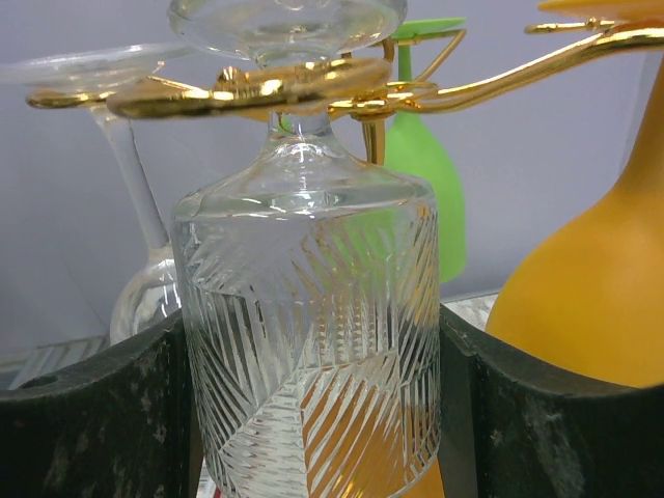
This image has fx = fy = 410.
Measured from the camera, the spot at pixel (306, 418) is 85 mm away.
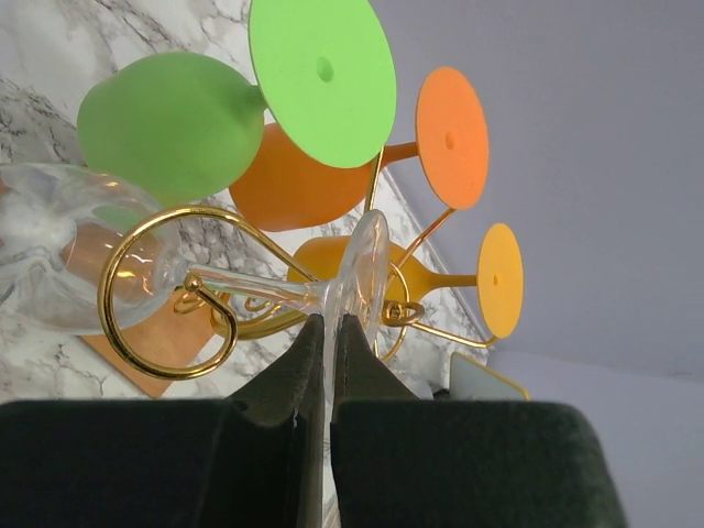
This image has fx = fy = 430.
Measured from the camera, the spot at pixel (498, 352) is 1168 mm away.
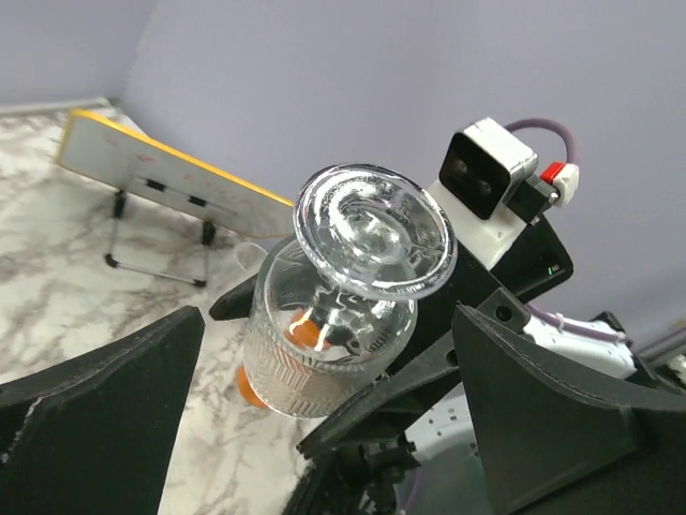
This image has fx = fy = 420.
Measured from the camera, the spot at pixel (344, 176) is 139 mm away.
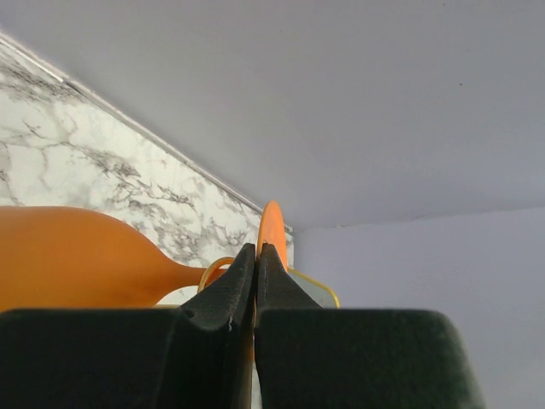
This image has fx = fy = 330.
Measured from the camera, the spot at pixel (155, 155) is 600 mm away.
